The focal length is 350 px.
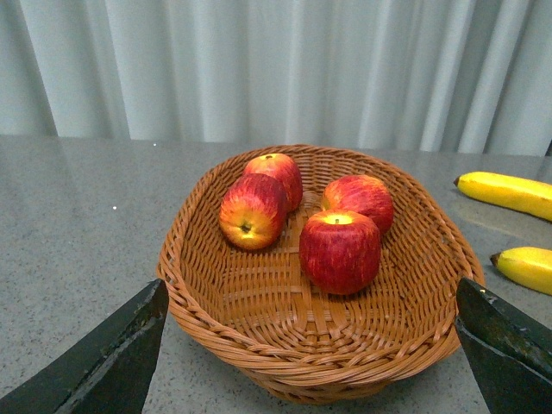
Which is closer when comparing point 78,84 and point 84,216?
point 84,216

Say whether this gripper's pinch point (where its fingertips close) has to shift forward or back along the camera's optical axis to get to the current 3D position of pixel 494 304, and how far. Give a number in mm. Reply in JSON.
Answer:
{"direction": "back", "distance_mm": 18}

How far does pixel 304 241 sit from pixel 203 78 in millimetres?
463

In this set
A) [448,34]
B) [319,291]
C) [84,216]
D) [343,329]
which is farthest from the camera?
[448,34]

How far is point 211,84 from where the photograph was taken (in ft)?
2.065

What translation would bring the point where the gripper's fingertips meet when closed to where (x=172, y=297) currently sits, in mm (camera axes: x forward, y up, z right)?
(114, -32, -74)

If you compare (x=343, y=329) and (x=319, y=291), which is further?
(x=319, y=291)

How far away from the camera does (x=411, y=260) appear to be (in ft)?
1.022

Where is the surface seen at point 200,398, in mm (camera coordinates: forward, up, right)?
(227, -123, -50)

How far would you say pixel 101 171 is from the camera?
1.788 ft

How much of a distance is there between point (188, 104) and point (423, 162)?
0.454 metres

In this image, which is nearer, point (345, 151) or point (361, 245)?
point (361, 245)

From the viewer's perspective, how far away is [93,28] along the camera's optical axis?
2.025 ft

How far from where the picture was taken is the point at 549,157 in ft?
2.085

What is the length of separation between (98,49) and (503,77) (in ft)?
2.382

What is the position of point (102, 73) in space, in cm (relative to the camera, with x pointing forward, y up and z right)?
(66.2, 26.9, -33.6)

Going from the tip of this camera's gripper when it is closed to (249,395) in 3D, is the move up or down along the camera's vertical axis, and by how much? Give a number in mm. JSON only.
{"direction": "down", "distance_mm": 101}

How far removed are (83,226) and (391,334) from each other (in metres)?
0.356

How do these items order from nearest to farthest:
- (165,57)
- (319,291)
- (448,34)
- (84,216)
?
(319,291)
(84,216)
(448,34)
(165,57)

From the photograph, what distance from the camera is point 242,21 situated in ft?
1.958

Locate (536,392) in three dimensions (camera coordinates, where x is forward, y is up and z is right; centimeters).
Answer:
(7.1, -3.8, 5.4)

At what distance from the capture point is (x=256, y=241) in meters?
0.330

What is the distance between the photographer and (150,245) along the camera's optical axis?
374mm

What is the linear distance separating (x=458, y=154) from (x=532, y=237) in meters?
0.281

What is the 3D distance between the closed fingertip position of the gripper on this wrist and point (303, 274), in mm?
224

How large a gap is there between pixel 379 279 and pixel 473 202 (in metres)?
0.255

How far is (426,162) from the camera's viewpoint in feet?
1.997
